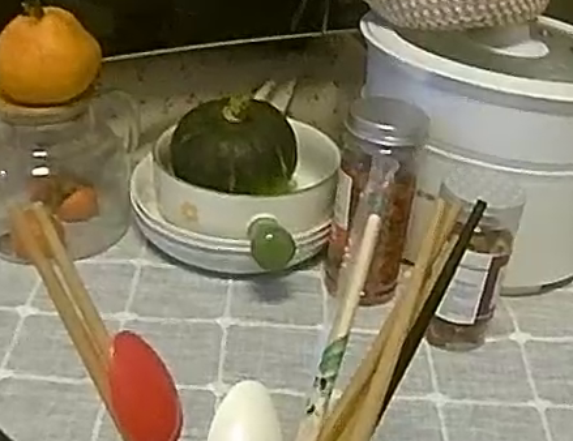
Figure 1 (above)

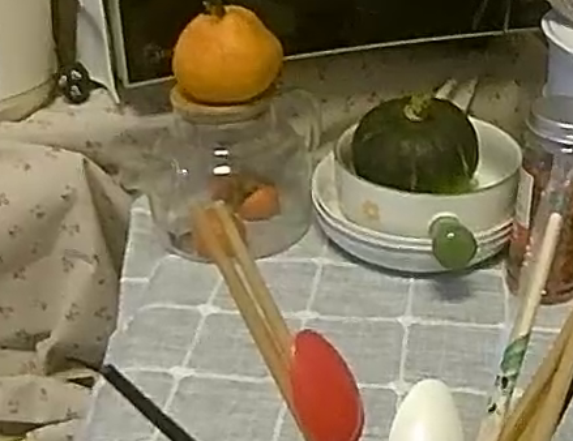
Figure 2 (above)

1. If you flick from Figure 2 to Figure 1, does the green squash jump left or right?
left
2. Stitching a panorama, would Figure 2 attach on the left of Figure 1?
yes
